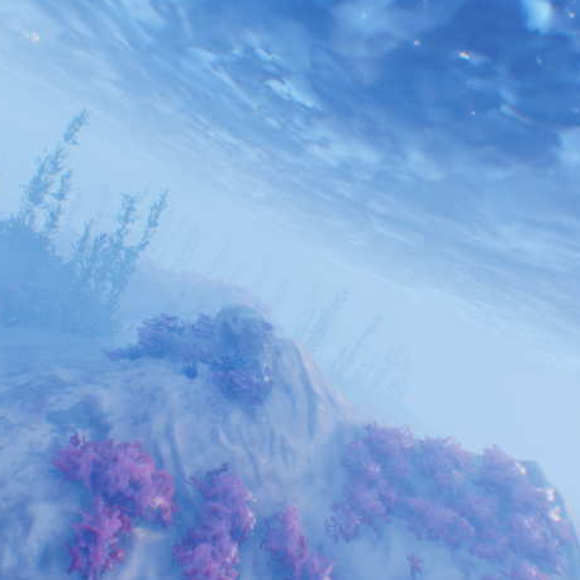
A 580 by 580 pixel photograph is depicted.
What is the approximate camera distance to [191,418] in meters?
11.1

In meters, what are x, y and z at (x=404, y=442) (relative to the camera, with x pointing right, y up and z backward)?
(3.80, -5.14, -13.32)

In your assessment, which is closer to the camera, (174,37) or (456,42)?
(456,42)

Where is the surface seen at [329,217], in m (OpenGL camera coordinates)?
(3.14, 5.69, -33.44)

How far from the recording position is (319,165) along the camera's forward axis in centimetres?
2236

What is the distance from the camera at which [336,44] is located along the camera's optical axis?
11.9 metres

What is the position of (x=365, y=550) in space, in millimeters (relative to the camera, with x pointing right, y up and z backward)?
(2042, -7113, -10566)

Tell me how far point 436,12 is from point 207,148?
25.0m

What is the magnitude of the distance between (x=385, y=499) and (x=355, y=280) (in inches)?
2475

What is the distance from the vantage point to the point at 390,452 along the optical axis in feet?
42.9

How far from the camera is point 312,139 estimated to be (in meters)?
19.4

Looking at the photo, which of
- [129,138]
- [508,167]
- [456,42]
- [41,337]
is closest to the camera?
[456,42]

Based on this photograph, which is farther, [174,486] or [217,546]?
[174,486]

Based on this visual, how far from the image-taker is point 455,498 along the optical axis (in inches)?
492

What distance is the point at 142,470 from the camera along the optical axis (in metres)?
8.46

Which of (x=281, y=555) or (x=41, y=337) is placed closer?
(x=281, y=555)

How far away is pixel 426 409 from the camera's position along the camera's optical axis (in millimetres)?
54965

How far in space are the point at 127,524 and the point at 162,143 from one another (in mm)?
37295

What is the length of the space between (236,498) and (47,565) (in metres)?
4.04

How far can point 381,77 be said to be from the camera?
12.3 metres

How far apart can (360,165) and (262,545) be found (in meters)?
16.1

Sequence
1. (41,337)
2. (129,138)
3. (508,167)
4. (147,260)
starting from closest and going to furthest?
(508,167) → (41,337) → (147,260) → (129,138)

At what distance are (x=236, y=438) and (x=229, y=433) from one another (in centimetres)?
23
